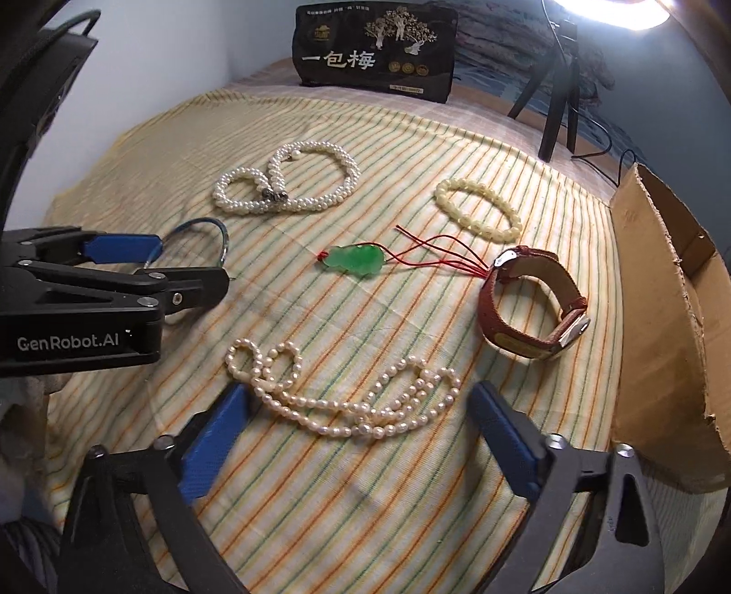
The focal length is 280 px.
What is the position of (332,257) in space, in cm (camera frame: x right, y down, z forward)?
(-1.4, -2.4, 14.3)

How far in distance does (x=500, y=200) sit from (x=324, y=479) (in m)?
0.200

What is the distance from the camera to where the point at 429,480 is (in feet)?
0.298

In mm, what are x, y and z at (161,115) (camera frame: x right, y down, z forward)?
(-319, -302, 289)

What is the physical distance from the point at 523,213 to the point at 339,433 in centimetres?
18.8

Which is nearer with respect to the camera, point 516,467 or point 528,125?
point 516,467

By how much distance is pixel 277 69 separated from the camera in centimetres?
40.9

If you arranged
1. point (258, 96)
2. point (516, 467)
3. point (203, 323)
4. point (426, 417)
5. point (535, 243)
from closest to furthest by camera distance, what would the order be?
point (516, 467) < point (426, 417) < point (203, 323) < point (535, 243) < point (258, 96)

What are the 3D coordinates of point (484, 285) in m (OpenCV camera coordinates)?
(0.060, -0.009, 0.125)

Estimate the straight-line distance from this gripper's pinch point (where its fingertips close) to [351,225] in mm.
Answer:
87

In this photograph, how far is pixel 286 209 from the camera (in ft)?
0.550

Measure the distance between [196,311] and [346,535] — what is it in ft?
0.414

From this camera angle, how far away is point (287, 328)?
4.91 inches

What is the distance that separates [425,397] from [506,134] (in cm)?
32.5

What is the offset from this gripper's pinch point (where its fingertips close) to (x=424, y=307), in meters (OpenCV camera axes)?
(0.029, -0.035, 0.001)

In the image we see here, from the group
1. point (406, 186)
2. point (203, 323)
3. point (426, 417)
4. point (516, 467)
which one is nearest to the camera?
point (516, 467)

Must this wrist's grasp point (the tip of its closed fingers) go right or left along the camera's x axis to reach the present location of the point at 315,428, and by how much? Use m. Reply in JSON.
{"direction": "left", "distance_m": 0.018}

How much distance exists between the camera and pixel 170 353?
118mm

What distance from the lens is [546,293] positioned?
0.136 m

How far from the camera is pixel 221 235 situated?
157 millimetres

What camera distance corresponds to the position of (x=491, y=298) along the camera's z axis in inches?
4.42

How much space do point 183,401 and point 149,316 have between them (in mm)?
59

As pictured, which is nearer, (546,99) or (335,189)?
(335,189)

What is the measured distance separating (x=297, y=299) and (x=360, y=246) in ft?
0.140

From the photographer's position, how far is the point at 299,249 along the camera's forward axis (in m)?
0.149

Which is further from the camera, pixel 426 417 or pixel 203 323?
pixel 203 323

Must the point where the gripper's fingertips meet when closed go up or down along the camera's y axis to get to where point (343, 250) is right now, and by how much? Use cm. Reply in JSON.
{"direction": "up", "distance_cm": 6.4}
